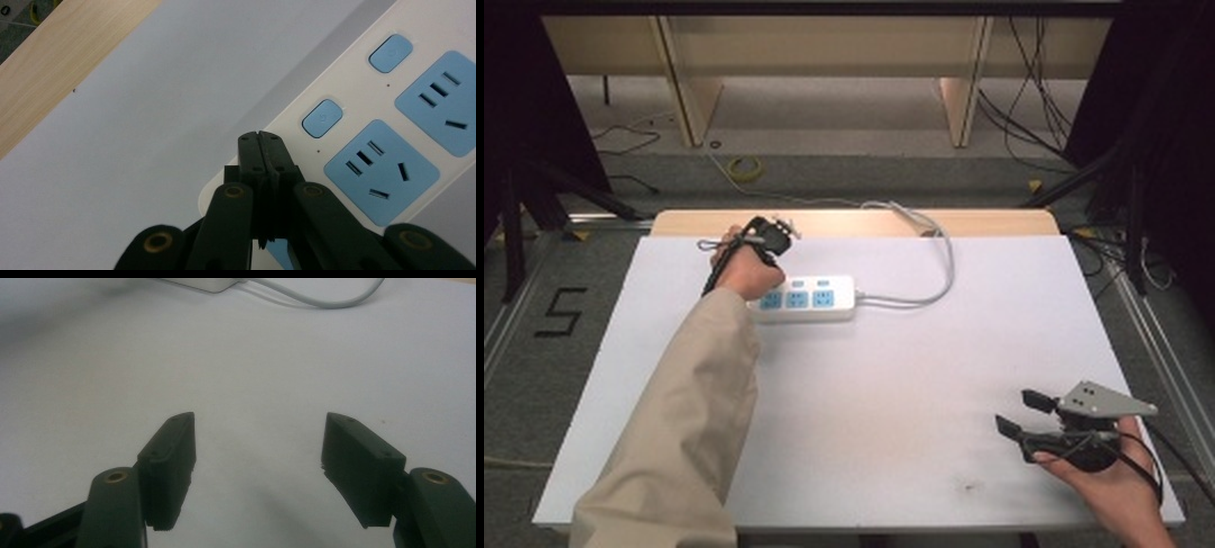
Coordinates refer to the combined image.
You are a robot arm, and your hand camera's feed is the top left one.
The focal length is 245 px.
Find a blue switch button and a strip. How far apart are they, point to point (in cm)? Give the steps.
Blue switch button: at (322, 117), depth: about 11.2 cm
Strip: at (359, 129), depth: about 10.8 cm
Difference across the image: about 1.6 cm
Depth difference = 11.2 - 10.8 = 0.4 cm
Total distance = sqrt(difference across the image^2 + depth difference^2) = sqrt(1.6^2 + 0.4^2) = 1.6 cm
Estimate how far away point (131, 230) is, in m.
0.156
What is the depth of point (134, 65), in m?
0.174
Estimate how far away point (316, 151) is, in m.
0.111
